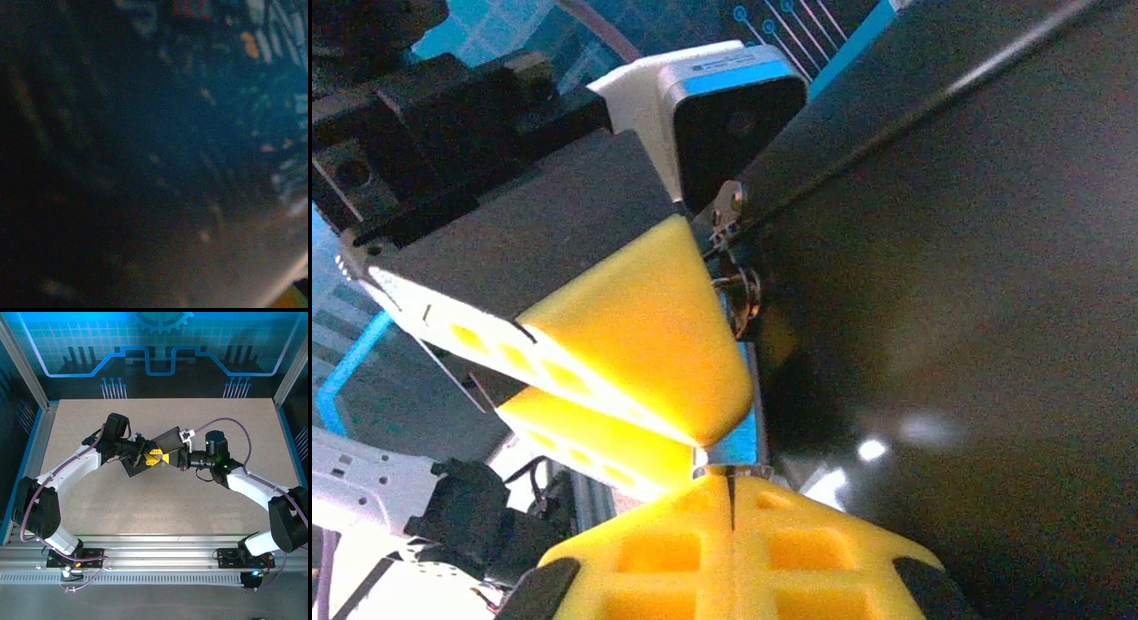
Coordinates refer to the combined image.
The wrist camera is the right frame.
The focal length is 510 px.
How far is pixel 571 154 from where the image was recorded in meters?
0.124

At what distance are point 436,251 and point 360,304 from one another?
65.1 cm

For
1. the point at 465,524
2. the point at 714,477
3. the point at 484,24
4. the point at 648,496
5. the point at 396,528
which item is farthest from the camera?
the point at 484,24

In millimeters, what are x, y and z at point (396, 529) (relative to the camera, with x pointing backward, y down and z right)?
(-371, 159, -245)

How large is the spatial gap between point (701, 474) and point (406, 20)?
0.520ft

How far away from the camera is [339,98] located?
4.15 inches

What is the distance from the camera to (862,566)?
61mm

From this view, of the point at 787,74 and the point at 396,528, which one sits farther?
the point at 396,528

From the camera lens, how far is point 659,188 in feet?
0.327

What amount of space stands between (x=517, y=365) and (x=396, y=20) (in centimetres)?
12.2

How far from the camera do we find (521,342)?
8.7 cm

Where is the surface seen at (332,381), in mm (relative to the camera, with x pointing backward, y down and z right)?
(-643, 84, -507)

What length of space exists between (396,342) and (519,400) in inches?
25.84

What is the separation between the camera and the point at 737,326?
0.382ft

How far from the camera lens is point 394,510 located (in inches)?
14.78

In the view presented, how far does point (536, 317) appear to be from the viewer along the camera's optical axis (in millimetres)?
81

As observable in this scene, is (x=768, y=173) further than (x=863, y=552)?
Yes
